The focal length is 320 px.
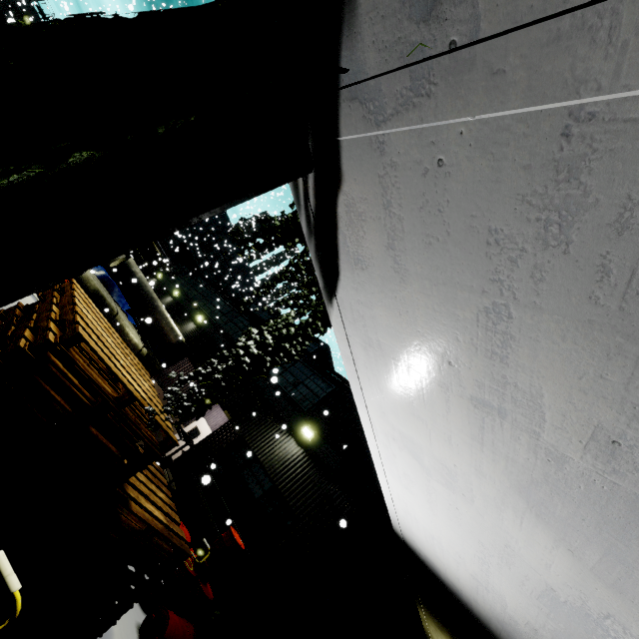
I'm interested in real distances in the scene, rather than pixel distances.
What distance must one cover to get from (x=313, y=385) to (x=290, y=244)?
1022cm

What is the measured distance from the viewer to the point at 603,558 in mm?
2355

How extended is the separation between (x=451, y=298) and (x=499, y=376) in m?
0.65

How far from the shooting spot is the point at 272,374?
1417 cm

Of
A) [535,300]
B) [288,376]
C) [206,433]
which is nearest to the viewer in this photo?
[535,300]

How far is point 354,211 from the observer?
2516 millimetres

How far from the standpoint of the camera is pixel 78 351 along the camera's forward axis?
345 centimetres

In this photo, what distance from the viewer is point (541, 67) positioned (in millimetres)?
1216

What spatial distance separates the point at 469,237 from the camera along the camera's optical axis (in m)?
1.84

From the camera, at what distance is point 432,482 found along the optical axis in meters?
4.11

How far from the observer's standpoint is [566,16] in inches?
43.2

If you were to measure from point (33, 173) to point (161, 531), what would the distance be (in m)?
4.78

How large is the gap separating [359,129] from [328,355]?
58.9 ft

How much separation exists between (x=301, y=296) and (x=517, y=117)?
2.56m

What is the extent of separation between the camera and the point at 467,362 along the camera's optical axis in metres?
2.40

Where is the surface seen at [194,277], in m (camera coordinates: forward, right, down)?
(26.67, -10.46, -3.54)

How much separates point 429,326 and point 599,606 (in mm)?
2798

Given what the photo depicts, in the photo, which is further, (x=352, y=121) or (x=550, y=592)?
(x=550, y=592)

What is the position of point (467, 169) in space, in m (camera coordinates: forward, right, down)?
(1.64, 0.76, -0.77)

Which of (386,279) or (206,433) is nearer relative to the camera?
(386,279)

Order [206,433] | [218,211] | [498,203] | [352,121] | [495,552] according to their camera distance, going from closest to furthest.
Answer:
[498,203]
[352,121]
[218,211]
[495,552]
[206,433]

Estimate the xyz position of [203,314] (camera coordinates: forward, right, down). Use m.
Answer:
(20.53, -7.47, -0.35)
